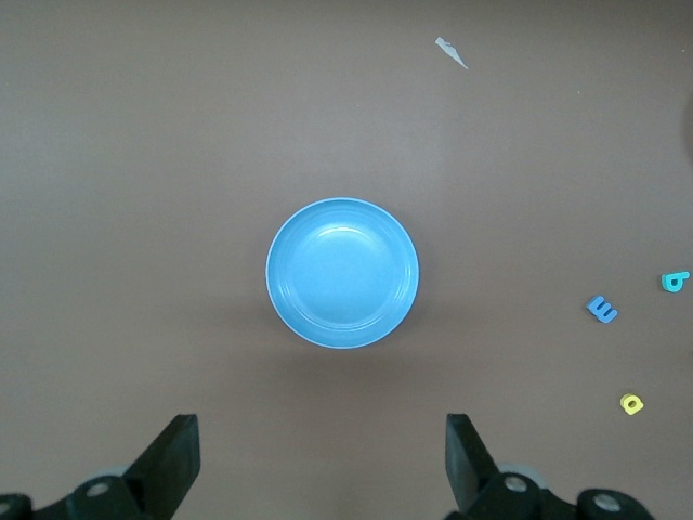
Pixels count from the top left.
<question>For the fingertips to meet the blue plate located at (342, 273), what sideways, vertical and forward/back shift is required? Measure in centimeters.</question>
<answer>0 cm to the right; 2 cm up; 40 cm forward</answer>
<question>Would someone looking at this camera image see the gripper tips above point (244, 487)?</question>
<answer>yes</answer>
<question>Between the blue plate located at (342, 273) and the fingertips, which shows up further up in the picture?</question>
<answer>the blue plate located at (342, 273)</answer>
